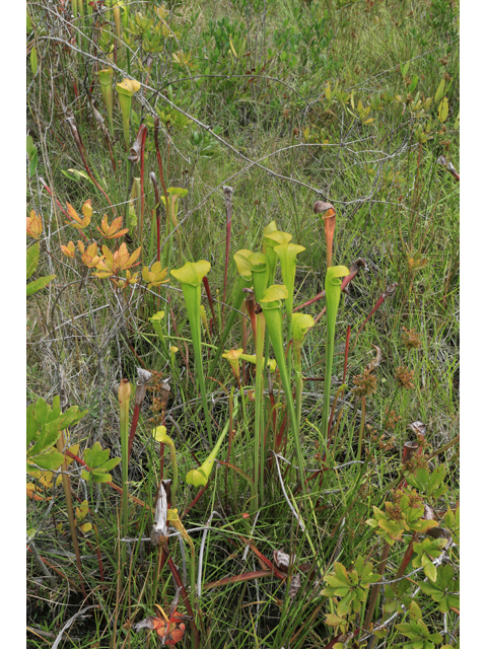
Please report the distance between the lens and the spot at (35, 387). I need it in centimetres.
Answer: The camera is 207.9 cm from the spot at (35, 387).
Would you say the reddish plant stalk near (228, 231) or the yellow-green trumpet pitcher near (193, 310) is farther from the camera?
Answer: It would be the reddish plant stalk.
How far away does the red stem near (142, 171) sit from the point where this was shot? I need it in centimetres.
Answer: I'd estimate 210.9 cm.
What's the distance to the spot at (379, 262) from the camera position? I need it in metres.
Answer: 2.615 m.
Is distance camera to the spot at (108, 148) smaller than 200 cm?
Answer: No.
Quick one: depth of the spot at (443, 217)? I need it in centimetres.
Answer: Close to 267.9 cm.
